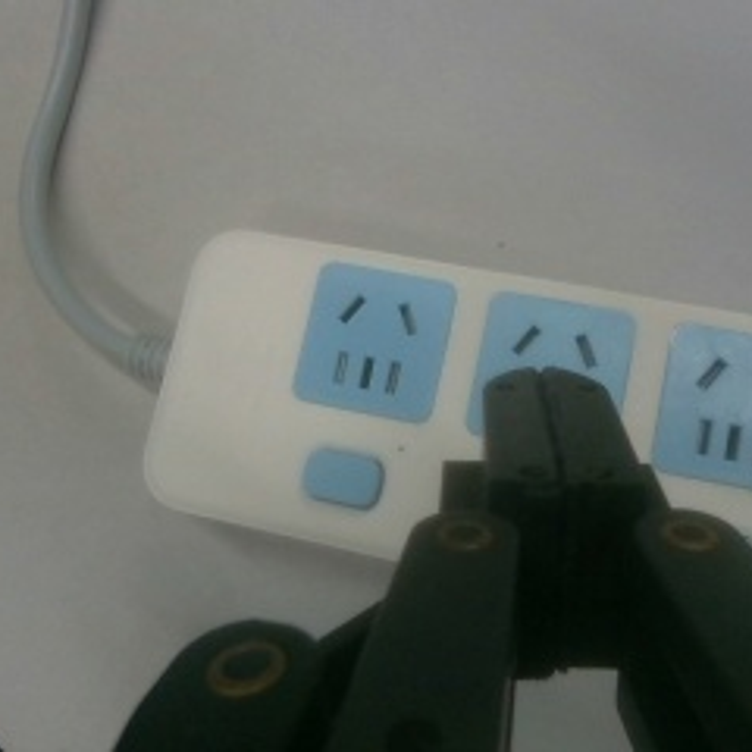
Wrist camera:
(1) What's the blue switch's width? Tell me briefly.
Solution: The blue switch: about 11 millimetres.
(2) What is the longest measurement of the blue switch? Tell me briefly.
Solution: Roughly 18 millimetres.
